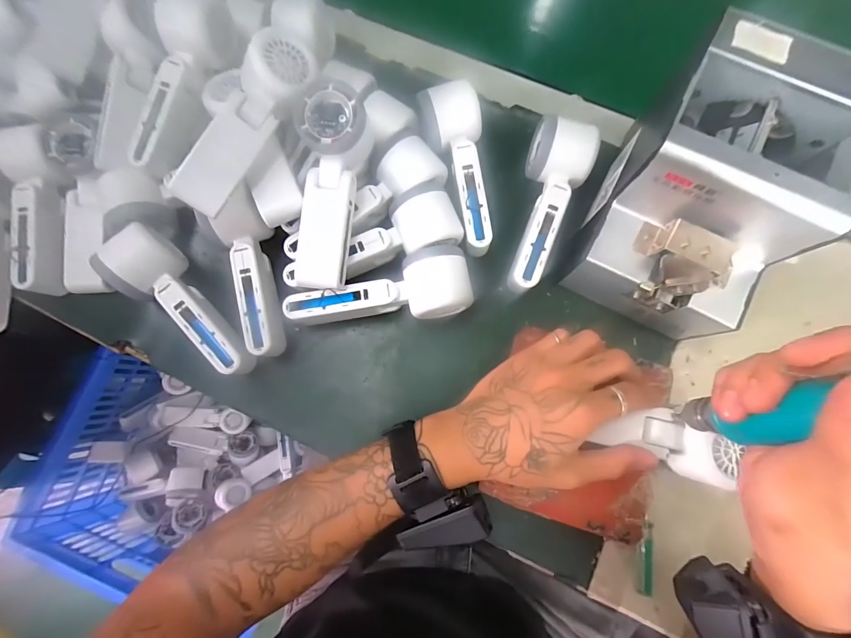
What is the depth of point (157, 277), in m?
0.308
